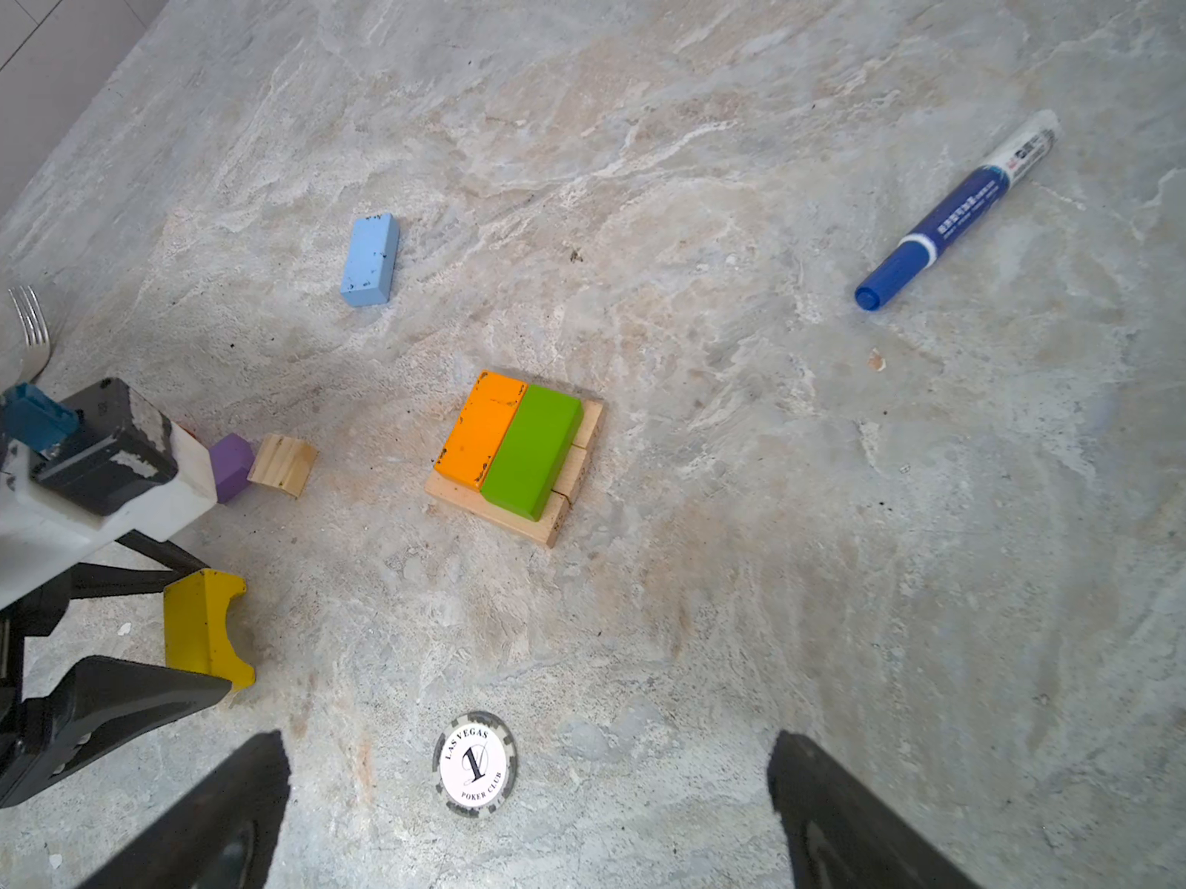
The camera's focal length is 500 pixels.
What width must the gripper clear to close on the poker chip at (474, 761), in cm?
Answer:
approx. 3.8 cm
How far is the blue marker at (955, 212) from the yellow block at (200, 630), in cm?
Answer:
approx. 42.7 cm
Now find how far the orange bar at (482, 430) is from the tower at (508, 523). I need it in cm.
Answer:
approx. 4.6 cm
